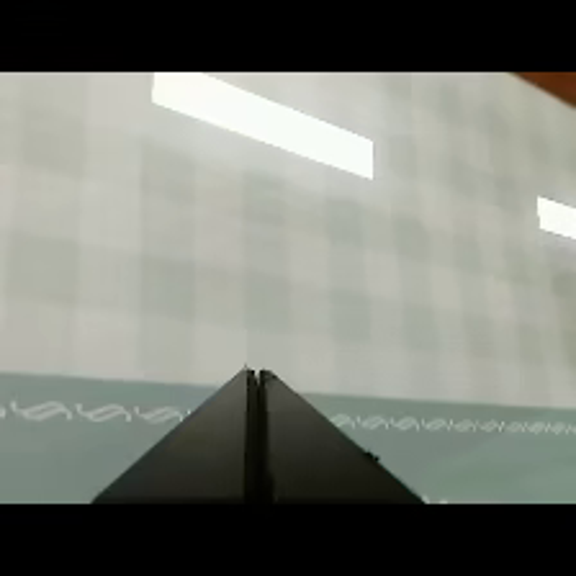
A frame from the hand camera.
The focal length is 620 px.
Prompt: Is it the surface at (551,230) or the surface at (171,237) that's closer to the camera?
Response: surface at (171,237)

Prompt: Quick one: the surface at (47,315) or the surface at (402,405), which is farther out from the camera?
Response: surface at (402,405)

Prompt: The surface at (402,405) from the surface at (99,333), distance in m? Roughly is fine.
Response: 0.25

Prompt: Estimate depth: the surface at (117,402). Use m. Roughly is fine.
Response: 0.36

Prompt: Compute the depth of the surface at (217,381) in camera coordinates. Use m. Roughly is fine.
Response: 0.40

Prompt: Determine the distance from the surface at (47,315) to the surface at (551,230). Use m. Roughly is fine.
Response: 0.55

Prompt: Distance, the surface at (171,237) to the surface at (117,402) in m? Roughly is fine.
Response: 0.11

